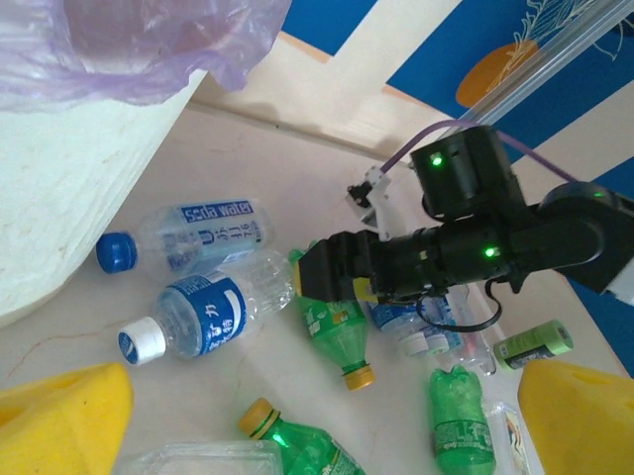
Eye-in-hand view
**Question:** Compared with the spot at pixel (161, 316), is the green bottle at (342, 336) farther from the camera? Return a boolean.
**Answer:** True

**Question:** how far past the spot at pixel (603, 377) is the spot at pixel (27, 115), depth-wise
**Answer:** 1.0in, approximately.

**Question:** Which one is less deep in the scene, the spot at pixel (579, 400) or the spot at pixel (283, 81)?
**Answer:** The spot at pixel (579, 400) is closest.

